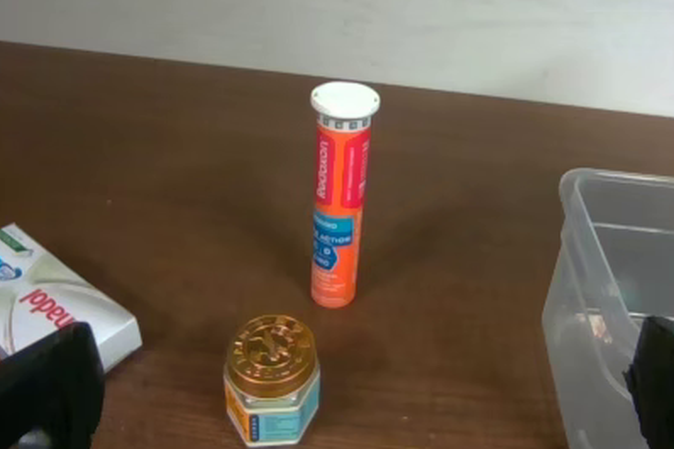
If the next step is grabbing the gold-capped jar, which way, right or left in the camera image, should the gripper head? left
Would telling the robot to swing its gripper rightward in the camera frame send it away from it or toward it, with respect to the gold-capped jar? away from it
